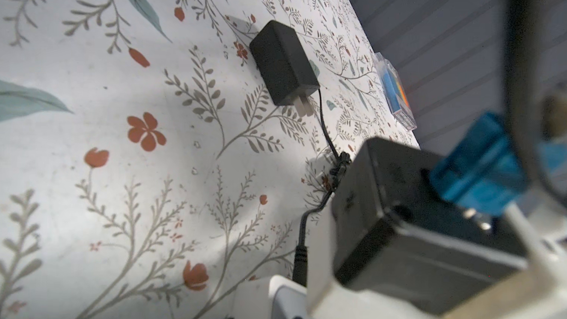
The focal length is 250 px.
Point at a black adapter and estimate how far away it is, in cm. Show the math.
Location: (276, 50)
Edges: (260, 72), (304, 52)
Size in the image = sqrt((304 - 260)**2 + (72 - 52)**2) = 48 px
True size ~ 3.8 cm
Distance from the camera = focal length * true size / size in the image = 250 * 3.8 / 48 = 19.8 cm
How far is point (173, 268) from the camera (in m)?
0.10
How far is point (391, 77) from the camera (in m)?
0.51
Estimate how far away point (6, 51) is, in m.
0.08
